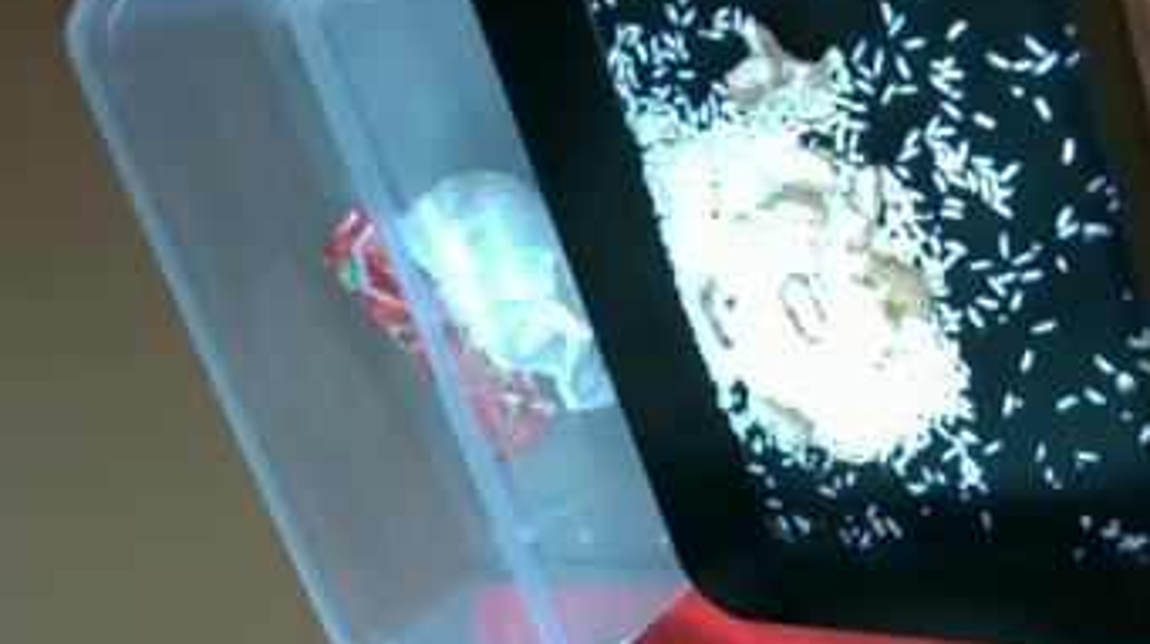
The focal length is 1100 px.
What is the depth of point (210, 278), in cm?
48.3
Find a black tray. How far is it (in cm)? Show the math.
Pixel: (1013, 568)
Edges: (589, 309), (1109, 165)
Size in pixels = sqrt((1109 - 589)^2 + (309 - 165)^2) = 540 px
Actual size ≈ 17.4 cm
Depth = focal length * actual size / size in pixels = 1100 * 17.4 / 540 = 35.4 cm
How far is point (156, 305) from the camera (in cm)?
71.7
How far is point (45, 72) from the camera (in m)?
0.686
